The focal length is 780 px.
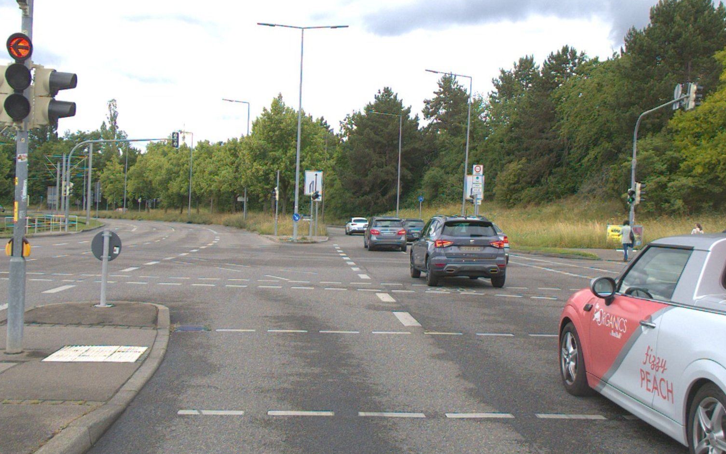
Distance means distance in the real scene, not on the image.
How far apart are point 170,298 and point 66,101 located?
605cm

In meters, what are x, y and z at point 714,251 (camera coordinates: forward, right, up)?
(4.96, 2.20, -0.14)

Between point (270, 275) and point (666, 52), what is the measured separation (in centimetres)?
4273

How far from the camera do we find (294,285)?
1666cm

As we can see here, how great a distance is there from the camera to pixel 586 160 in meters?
62.0

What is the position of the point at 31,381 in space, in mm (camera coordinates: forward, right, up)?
(6638, -2857, -1274)

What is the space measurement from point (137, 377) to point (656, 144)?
47.8 m

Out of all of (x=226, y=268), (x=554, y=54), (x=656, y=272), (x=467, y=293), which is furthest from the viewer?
(x=554, y=54)

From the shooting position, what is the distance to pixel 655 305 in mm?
5530

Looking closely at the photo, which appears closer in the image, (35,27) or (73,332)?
(35,27)

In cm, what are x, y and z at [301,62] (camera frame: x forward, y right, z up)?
(4245, -339, 856)

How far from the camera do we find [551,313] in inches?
496

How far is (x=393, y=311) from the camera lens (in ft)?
40.4

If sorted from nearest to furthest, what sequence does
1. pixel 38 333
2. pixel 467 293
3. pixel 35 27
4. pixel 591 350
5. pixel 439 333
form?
pixel 591 350 → pixel 35 27 → pixel 38 333 → pixel 439 333 → pixel 467 293

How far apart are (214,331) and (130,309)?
141 centimetres

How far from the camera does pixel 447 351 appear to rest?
29.1ft

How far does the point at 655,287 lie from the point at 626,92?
2073 inches

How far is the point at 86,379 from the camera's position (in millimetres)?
6791

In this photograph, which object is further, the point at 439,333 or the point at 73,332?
the point at 439,333

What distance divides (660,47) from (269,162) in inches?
1158

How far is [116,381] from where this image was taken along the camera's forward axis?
6.79 metres

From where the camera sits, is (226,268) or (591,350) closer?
(591,350)

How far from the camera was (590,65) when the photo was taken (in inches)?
2715
